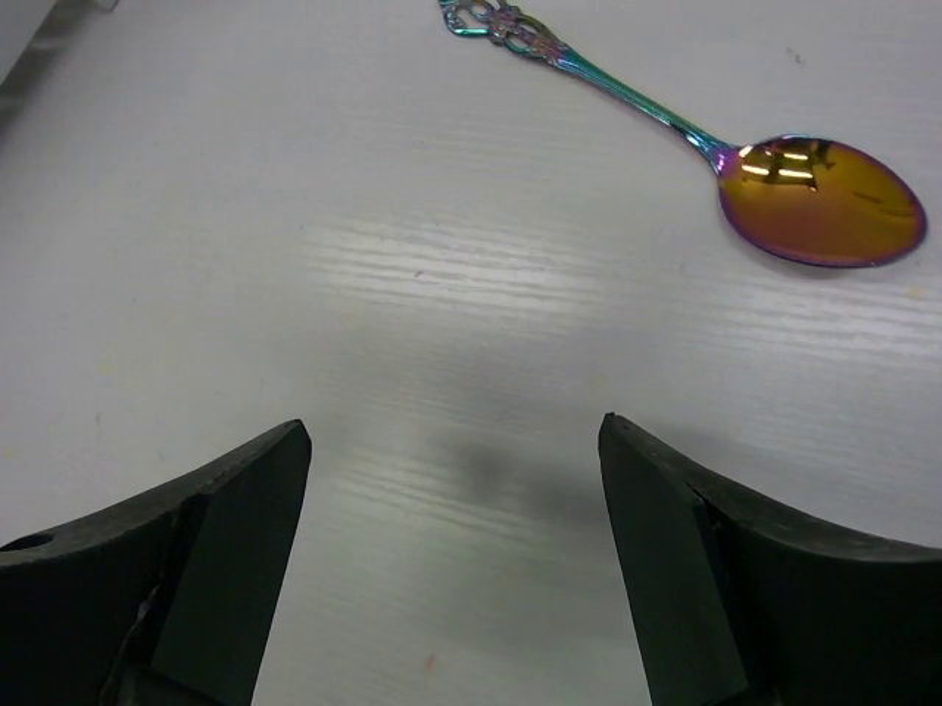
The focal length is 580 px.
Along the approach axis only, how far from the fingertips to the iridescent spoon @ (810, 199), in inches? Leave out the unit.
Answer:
2.0
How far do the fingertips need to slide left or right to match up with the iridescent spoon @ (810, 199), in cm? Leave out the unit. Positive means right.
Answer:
9.6
